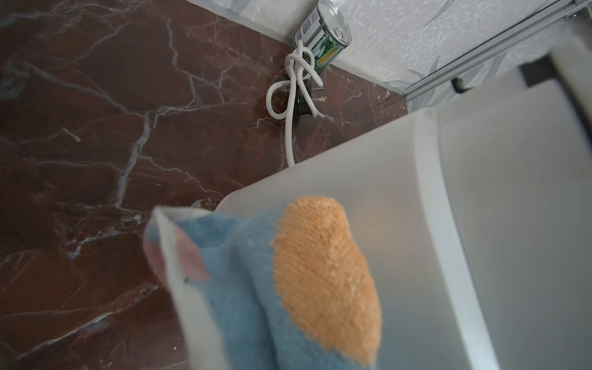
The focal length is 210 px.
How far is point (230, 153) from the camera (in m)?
0.230
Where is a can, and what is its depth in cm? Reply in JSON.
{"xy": [323, 32], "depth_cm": 31.3}
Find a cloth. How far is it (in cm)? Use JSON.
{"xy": [270, 318], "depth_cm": 5.7}
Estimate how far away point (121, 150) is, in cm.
17.0
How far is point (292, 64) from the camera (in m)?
0.301
